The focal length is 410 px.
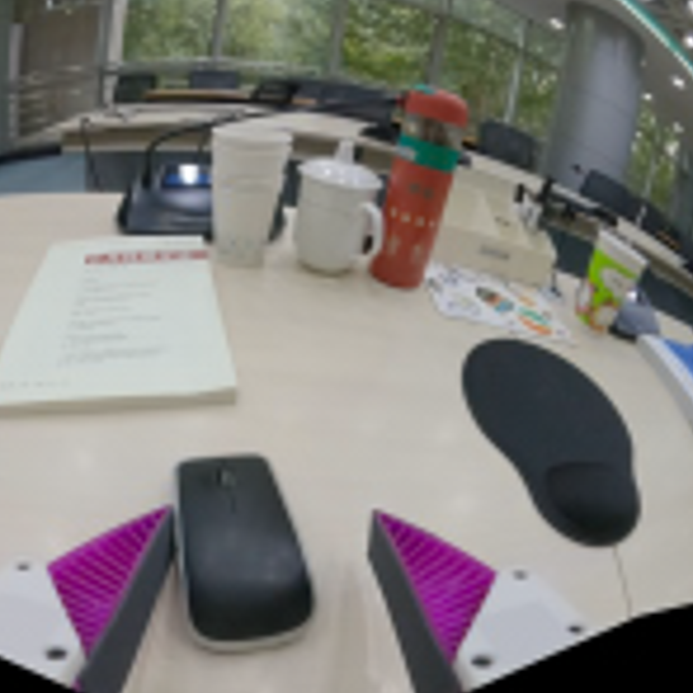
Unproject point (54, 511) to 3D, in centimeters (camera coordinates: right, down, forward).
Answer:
(-15.4, 9.0, 16.8)

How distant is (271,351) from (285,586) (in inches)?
8.07

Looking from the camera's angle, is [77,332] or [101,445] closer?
[101,445]

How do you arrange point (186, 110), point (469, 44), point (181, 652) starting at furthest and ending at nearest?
point (469, 44)
point (186, 110)
point (181, 652)

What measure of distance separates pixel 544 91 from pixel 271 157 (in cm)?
628.5

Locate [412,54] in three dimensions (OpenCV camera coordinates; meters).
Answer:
(1.040, -3.745, 4.276)

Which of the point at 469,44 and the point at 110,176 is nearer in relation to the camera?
the point at 110,176

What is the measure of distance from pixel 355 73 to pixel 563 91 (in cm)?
257.4

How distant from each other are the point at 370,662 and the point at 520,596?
4.35 inches

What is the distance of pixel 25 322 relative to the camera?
263mm

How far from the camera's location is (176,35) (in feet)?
11.580

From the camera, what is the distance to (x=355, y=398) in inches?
11.93

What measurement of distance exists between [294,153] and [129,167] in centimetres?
83.1

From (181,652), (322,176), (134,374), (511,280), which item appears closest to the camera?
(181,652)

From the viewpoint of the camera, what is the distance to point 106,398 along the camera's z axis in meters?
0.231

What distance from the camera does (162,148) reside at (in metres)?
1.372

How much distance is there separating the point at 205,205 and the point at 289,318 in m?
0.237

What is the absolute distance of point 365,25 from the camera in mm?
3949

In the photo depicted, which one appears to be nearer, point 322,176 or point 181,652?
point 181,652

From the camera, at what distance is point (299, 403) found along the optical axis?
0.937ft

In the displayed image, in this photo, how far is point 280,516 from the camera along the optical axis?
0.566 ft

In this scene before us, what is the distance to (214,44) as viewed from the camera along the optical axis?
3.742 meters

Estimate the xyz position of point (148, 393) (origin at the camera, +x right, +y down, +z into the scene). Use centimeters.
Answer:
(-12.6, 3.0, 24.2)
